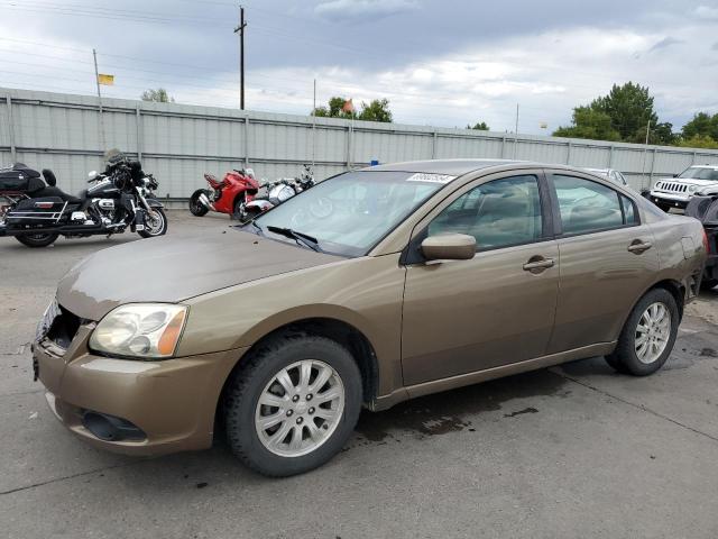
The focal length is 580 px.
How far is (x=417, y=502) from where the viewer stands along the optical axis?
8.79ft

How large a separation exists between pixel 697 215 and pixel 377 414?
618 cm

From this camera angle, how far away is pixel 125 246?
3682 millimetres

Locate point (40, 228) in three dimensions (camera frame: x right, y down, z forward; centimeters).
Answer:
(-489, -63, 886)

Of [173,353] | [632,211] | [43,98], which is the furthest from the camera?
[43,98]

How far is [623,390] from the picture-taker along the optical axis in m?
4.19

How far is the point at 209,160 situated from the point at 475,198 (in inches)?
572

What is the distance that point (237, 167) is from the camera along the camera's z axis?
17.3 metres

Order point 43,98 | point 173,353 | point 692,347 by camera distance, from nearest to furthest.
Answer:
point 173,353 < point 692,347 < point 43,98

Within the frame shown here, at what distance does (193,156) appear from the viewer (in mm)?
16578

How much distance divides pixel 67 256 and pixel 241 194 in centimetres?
556

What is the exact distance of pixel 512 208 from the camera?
3.62 metres

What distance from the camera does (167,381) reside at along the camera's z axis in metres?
2.43

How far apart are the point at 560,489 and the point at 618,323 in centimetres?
168

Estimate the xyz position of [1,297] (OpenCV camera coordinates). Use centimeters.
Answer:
(-381, 29, 614)

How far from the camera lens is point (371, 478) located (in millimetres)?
2873

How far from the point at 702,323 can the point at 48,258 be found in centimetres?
853

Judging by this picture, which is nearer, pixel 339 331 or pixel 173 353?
pixel 173 353

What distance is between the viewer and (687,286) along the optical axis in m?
4.55

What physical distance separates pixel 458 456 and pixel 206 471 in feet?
4.34

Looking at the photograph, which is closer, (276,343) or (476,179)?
(276,343)

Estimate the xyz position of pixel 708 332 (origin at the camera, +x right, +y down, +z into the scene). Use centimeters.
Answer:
(360, 65, 594)
